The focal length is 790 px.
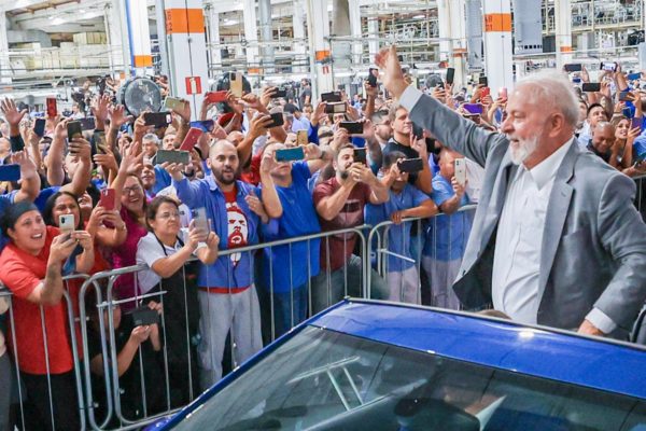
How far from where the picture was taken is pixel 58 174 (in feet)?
20.2

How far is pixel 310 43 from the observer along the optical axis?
56.4 ft

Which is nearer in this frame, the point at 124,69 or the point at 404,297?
the point at 404,297

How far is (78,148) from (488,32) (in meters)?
10.8

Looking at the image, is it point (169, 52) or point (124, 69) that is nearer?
point (169, 52)

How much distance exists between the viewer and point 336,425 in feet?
7.14

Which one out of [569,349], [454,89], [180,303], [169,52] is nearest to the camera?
[569,349]

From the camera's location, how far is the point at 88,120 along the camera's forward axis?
290 inches

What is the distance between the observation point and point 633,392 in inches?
72.4

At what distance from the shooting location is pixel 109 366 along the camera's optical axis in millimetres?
4535

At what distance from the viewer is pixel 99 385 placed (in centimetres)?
458

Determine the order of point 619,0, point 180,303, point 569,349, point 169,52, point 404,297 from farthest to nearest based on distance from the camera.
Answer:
point 619,0, point 169,52, point 404,297, point 180,303, point 569,349

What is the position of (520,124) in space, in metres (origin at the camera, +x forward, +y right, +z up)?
(2.99, 0.75, 0.34)

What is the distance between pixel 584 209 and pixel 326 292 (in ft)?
8.83

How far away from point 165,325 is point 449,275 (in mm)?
2225

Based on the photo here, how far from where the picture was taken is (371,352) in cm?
230

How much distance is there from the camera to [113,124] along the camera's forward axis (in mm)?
6562

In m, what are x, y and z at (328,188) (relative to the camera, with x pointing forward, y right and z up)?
(5.44, 0.04, 0.19)

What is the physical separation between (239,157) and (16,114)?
6.55 ft

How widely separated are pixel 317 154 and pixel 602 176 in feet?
10.2

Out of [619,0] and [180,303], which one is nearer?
[180,303]

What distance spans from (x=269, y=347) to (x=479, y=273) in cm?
112

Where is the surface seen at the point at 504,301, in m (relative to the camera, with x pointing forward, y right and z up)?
(3.17, 0.73, -0.34)
